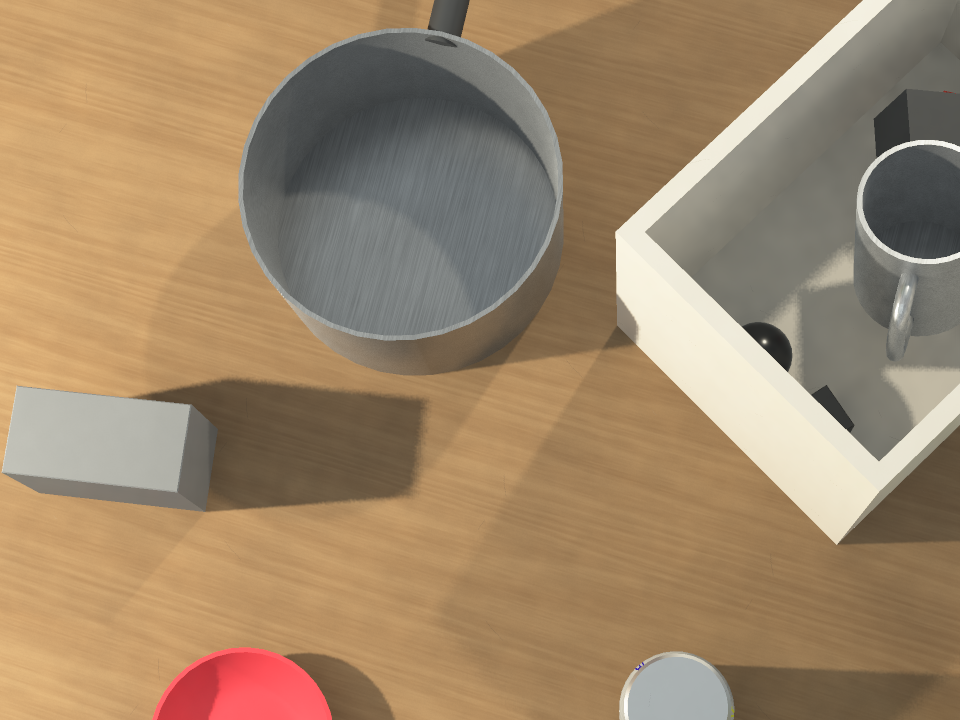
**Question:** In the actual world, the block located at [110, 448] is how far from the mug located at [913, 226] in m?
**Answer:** 0.51 m

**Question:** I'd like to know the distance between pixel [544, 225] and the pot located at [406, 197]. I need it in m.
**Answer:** 0.09 m

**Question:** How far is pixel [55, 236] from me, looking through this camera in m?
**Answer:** 1.36 m

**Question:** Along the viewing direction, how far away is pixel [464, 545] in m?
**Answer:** 1.30 m

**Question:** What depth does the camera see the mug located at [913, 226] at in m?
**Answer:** 1.22 m

